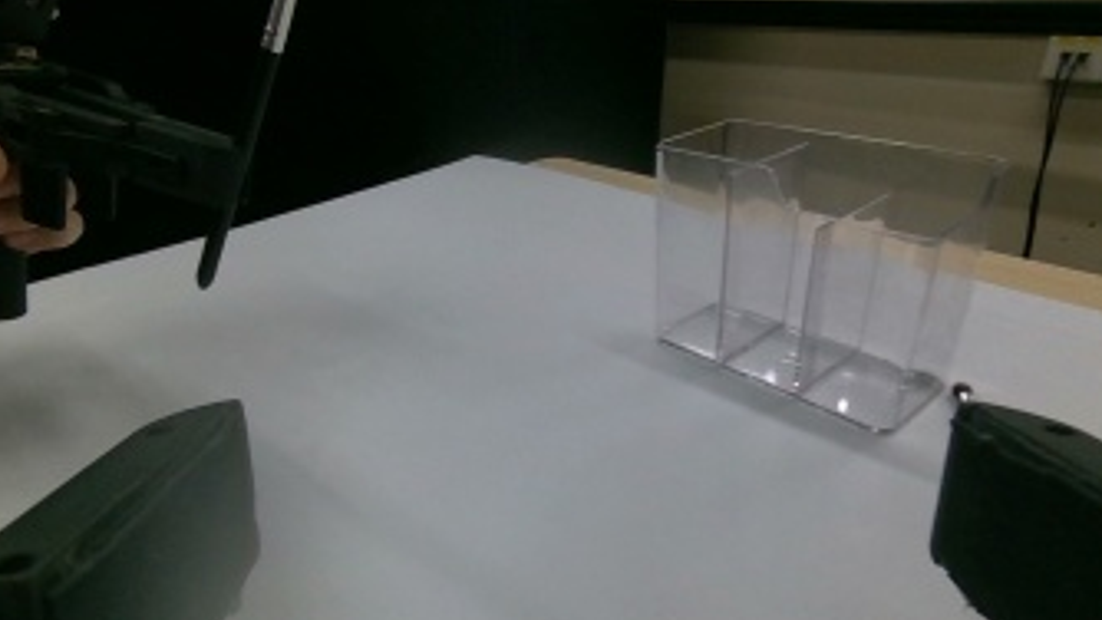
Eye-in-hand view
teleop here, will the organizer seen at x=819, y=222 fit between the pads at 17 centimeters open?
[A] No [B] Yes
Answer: [B]
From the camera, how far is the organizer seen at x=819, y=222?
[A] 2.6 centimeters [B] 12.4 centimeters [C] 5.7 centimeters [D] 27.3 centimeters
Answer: [D]
